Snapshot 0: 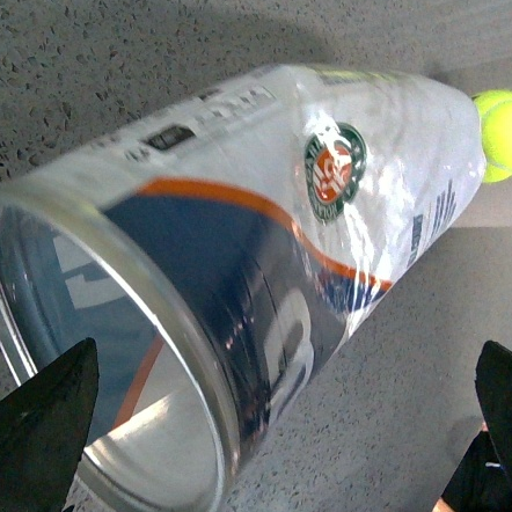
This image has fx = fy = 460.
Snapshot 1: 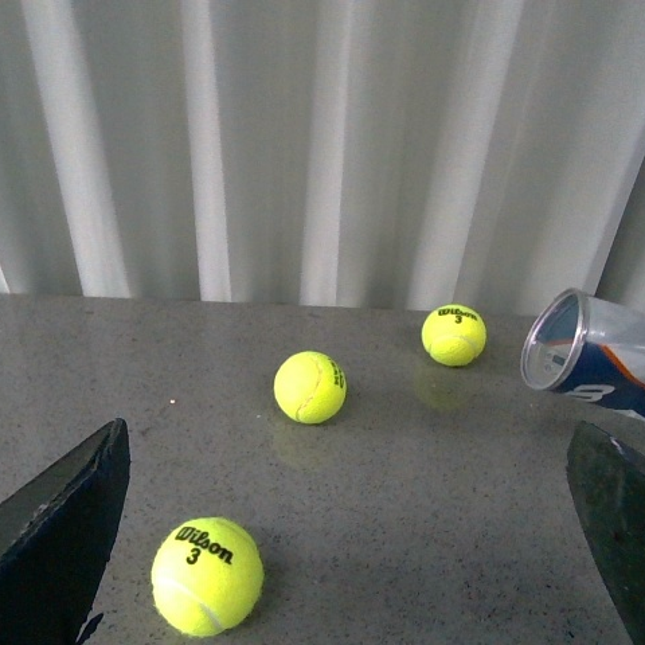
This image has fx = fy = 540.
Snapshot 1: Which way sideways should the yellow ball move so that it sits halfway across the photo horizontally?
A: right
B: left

A: right

